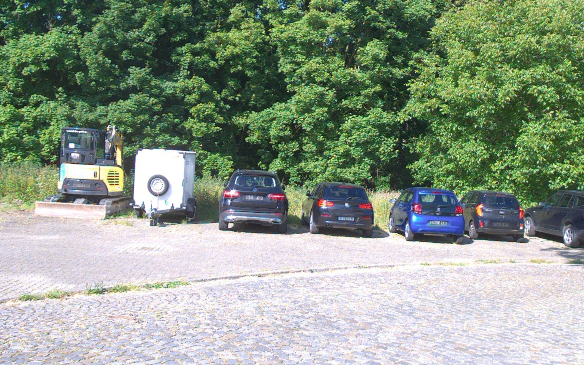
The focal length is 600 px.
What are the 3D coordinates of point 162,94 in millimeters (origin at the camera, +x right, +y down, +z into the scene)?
(-5957, -3885, 27996)

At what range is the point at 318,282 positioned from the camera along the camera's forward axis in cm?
916

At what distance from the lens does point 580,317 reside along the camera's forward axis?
7.49 meters

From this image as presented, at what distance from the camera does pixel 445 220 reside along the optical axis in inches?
646

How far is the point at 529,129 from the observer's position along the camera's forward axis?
968 inches

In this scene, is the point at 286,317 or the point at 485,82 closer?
the point at 286,317

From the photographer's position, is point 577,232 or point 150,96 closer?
point 577,232

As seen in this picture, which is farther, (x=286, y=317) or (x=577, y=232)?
(x=577, y=232)

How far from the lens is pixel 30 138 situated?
26543mm

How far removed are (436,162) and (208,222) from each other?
1535cm

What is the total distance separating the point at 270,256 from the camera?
11783 mm

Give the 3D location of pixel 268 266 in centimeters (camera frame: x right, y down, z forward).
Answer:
(-41, 138, 1038)

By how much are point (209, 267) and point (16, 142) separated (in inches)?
774

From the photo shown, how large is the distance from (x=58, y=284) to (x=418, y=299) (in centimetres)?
480

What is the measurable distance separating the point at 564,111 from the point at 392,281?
18184 millimetres

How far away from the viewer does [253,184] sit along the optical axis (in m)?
15.8

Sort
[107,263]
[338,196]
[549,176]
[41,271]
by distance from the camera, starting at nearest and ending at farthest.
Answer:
[41,271] → [107,263] → [338,196] → [549,176]

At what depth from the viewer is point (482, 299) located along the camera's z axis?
8.35 metres

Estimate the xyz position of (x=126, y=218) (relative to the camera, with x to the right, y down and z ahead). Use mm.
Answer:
(-4904, 1009, 18006)

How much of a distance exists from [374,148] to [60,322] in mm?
24001

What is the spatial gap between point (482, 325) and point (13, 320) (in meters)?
4.98

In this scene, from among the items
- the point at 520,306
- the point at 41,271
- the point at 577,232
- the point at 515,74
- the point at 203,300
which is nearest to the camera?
the point at 203,300

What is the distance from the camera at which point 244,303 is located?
738 cm
